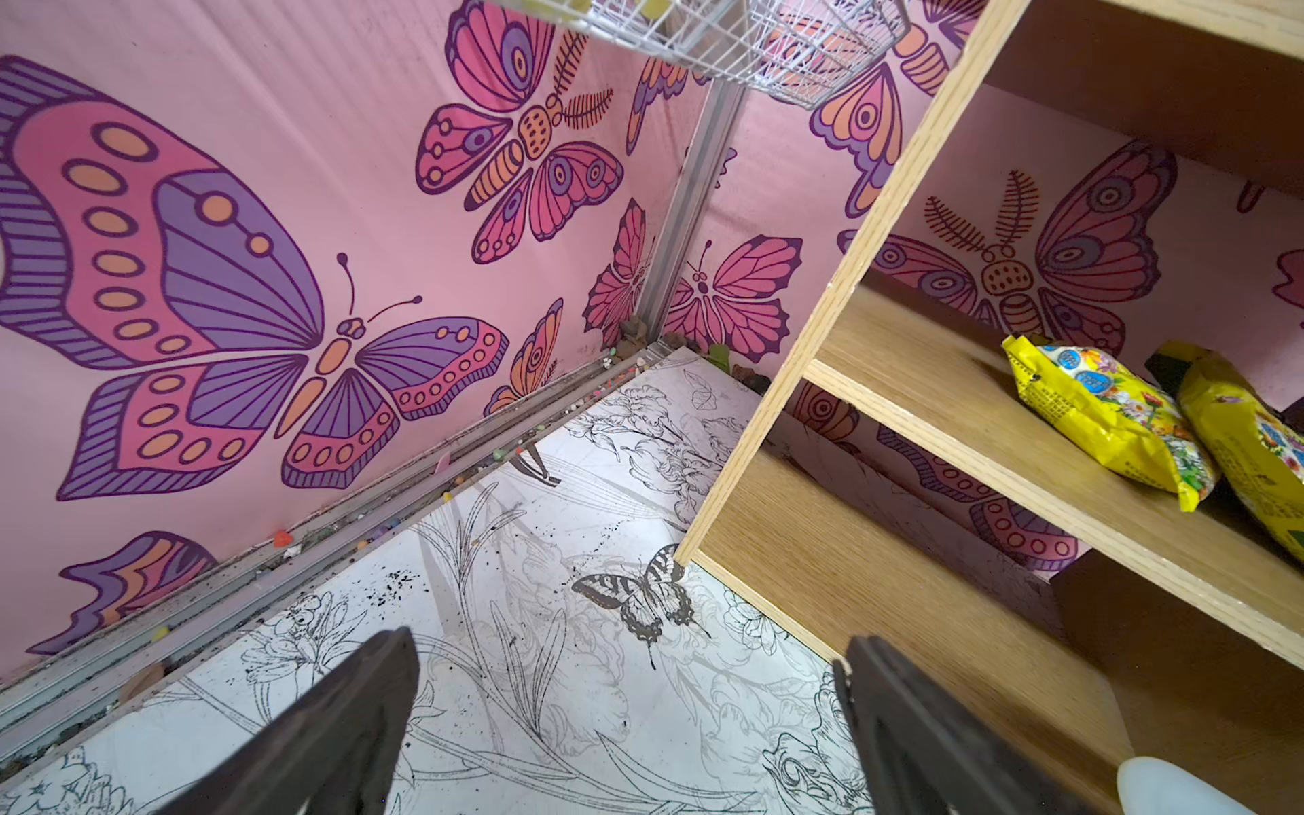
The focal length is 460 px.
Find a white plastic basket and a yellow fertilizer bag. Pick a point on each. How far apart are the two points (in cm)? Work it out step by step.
White plastic basket: pixel (794, 49), depth ≈ 21.1 cm
Yellow fertilizer bag: pixel (1102, 405), depth ≈ 23.8 cm
Gap across the image ≈ 23.0 cm
Depth gap = 23.8 − 21.1 = 2.7 cm
Straight-line distance = √(gap across the image² + depth gap²) = √(23.0² + 2.7²) = 23.2 cm
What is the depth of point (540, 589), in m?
0.289
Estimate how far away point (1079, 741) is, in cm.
29.5
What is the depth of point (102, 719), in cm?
18.8
